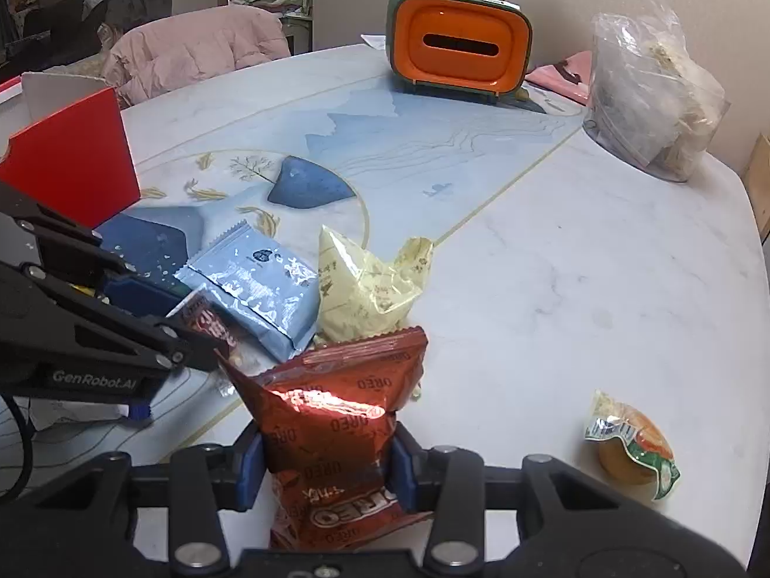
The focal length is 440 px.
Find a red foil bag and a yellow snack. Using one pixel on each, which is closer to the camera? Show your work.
Red foil bag: pixel (323, 408), depth ≈ 12.4 cm
Yellow snack: pixel (368, 297), depth ≈ 20.4 cm
Depths: 12.4 < 20.4
Closer: red foil bag
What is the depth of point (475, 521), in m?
0.065
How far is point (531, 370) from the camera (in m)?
0.232
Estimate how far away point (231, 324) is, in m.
0.245
